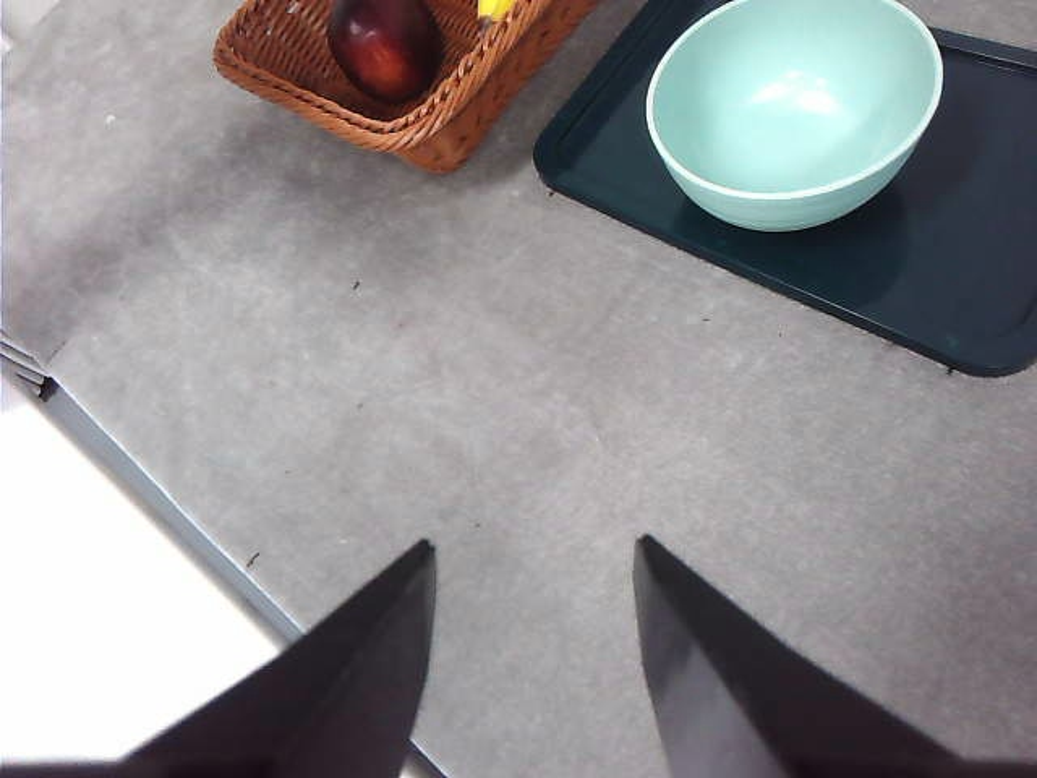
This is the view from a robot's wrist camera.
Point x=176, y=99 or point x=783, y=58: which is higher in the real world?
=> point x=783, y=58
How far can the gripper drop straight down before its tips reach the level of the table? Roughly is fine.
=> 190 millimeters
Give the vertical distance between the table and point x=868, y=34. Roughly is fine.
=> 37 millimeters
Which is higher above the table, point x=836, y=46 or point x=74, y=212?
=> point x=836, y=46
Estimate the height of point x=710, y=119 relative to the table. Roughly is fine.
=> 19 millimeters
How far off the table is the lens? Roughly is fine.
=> 310 millimeters
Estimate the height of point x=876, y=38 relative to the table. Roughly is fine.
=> 37 millimeters
